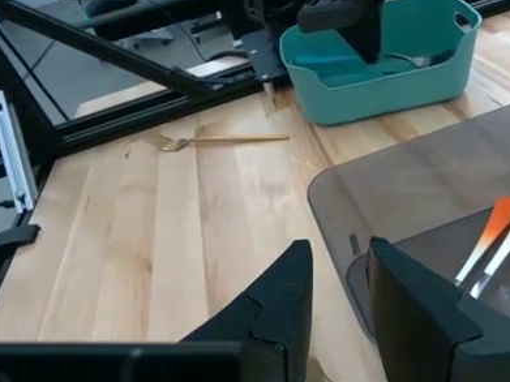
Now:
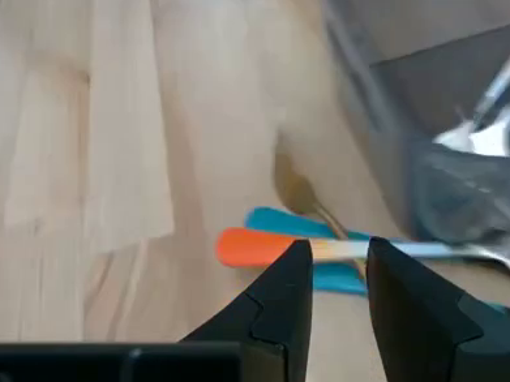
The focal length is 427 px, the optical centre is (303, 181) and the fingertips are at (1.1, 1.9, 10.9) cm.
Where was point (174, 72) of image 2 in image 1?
[215, 260]
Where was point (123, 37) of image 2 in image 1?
[178, 229]
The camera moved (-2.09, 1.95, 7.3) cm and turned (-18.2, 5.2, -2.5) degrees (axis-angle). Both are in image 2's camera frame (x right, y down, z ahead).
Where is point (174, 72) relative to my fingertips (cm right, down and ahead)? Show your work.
In image 1: (215, 260)
Lens distortion: small
Corrected for the turn = (215, 260) rotated by (18.2, -5.2, 2.5) degrees = (174, 118)
Parallax in y = 118 − 72 = 46 px
Pixels from centre = 118 − 181 = -63 px
Depth = (focal length × move down − pixels from centre × move ahead) / parallax = (427 × 1.95 − (-63) × 7.3) / 46 = (832.65 − (-459.9)) / 46 = 1292.55 / 46 = 28.1 cm
Right of the camera = (x − centre x) × depth / focal length = (174 − 303) × 28.1 / 427 = -8.5 cm
Down from the camera = (y − centre y) × depth / focal length = (72 − 181) × 28.1 / 427 = -7.2 cm
From the fingertips = (right, down, depth) − fingertips = (-8.5, -7.2, 28.1) − (1.1, 1.9, 10.9) = (-9.6, -9.1, 17.2) cm
Is that point where the fingertips would close? no
